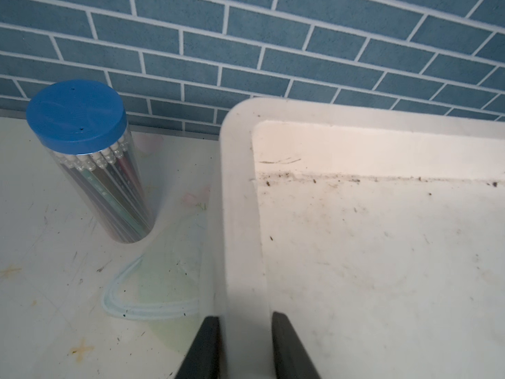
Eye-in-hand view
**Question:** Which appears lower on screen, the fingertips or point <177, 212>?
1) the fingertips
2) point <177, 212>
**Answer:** 1

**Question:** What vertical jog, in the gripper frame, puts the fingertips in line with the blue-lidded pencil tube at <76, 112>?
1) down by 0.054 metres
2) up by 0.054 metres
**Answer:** 2

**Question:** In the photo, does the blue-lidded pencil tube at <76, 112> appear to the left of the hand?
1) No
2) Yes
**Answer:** 2

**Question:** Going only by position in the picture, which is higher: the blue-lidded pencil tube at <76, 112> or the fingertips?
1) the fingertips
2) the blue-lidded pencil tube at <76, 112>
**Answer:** 2

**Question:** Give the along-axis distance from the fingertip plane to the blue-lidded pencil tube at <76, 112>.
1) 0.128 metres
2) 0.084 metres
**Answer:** 1

